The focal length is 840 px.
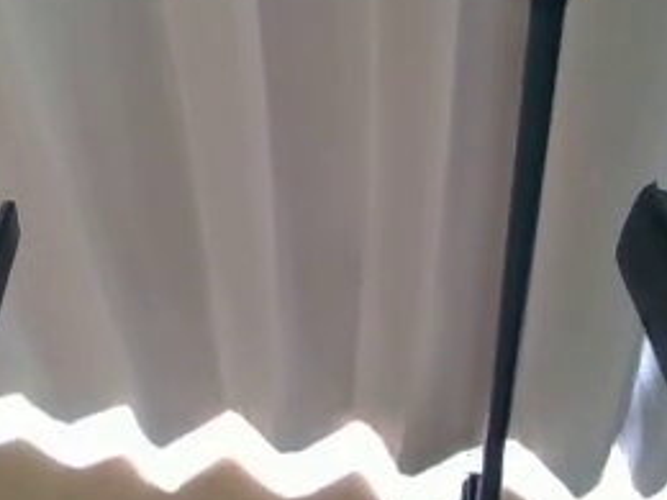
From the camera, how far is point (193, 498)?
3.760ft

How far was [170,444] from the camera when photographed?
1.203 metres

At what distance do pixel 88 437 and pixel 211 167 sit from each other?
20.63 inches

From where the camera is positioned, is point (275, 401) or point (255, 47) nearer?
point (255, 47)

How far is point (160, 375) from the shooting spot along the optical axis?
1.125 meters

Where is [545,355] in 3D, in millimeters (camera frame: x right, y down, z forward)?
(252, 129, 1045)

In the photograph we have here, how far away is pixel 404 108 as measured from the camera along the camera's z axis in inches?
33.54

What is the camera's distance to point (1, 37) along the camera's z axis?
819mm

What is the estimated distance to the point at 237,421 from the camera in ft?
3.930

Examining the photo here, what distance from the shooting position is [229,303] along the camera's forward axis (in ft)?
3.386

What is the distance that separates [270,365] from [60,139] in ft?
1.297

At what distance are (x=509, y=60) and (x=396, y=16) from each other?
0.369 feet

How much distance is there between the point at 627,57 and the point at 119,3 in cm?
48.2

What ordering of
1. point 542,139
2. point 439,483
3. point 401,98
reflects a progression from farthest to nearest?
point 439,483, point 401,98, point 542,139

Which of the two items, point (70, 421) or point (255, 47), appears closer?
point (255, 47)

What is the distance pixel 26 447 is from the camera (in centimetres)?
122.4

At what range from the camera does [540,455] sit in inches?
45.43

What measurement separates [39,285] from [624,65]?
0.721 meters

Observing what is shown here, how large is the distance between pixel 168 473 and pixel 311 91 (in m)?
0.622

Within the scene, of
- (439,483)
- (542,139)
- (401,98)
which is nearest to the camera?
(542,139)

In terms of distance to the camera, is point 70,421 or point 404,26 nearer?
point 404,26

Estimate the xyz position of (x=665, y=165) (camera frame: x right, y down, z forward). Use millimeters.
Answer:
(324, -83, 862)

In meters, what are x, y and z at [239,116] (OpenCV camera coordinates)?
(-0.100, -0.137, 0.860)
